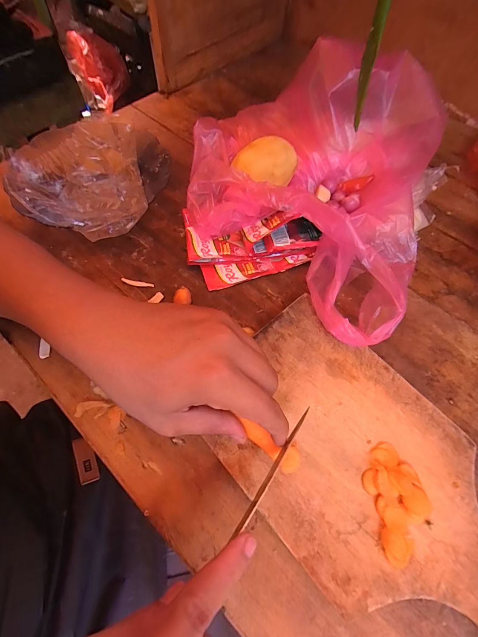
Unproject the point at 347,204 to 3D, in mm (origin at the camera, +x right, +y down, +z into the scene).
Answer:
(124, -130, 347)

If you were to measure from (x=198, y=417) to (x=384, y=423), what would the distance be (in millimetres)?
155

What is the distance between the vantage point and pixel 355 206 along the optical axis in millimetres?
345

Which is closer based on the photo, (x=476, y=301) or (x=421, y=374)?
(x=421, y=374)

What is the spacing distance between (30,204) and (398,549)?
0.46m

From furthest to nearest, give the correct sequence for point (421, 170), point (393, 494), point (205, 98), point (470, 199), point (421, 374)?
1. point (205, 98)
2. point (470, 199)
3. point (421, 170)
4. point (421, 374)
5. point (393, 494)

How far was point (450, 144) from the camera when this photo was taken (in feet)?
1.50

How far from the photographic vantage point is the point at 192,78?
0.51 metres

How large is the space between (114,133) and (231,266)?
0.768ft

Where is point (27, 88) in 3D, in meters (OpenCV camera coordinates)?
(-0.642, -0.699, 0.926)

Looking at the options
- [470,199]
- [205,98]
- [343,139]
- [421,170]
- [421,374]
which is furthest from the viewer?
[205,98]

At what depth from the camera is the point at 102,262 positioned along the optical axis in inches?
13.07

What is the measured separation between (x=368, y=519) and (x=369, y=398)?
89 mm

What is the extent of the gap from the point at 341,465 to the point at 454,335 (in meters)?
0.19

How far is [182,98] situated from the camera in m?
0.49

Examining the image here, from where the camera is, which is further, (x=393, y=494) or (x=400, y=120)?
(x=400, y=120)

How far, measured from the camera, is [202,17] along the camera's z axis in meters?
0.45

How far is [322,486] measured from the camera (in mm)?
232

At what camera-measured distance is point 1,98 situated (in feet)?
2.68

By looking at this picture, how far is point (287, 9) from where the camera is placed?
52.8 cm

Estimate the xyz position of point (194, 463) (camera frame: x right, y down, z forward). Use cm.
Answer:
(-3.6, 11.7, 24.6)

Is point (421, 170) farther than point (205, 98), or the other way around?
point (205, 98)

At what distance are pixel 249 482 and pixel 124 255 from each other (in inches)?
10.27
